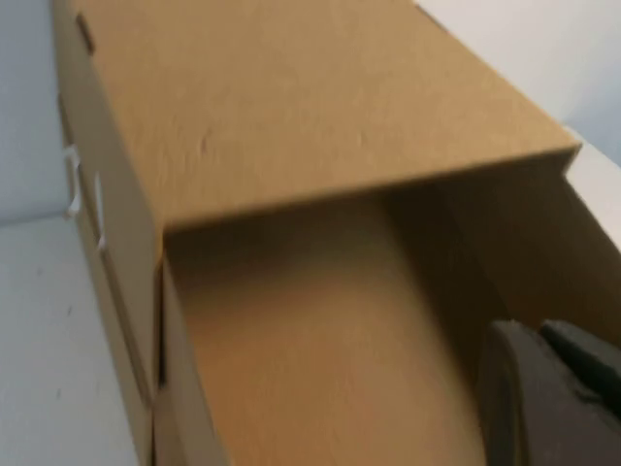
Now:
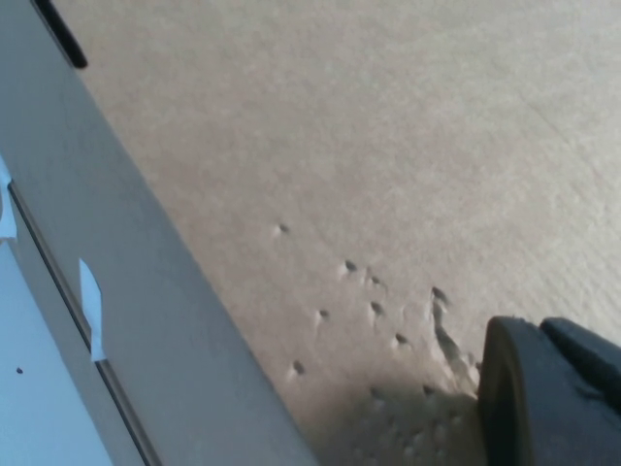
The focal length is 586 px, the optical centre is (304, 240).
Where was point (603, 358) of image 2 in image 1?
on the gripper
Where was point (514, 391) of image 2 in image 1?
on the gripper
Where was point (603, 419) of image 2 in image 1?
on the gripper
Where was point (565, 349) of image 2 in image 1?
on the gripper
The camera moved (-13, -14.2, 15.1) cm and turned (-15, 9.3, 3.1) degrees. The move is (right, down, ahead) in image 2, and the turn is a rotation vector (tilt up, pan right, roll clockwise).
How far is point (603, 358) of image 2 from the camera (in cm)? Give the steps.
Match in image 1: it moves with the camera, so can't triangulate
Estimated depth ≈ 9.8 cm
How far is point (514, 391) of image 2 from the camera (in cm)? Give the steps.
Match in image 1: it moves with the camera, so can't triangulate
Estimated depth ≈ 9.0 cm
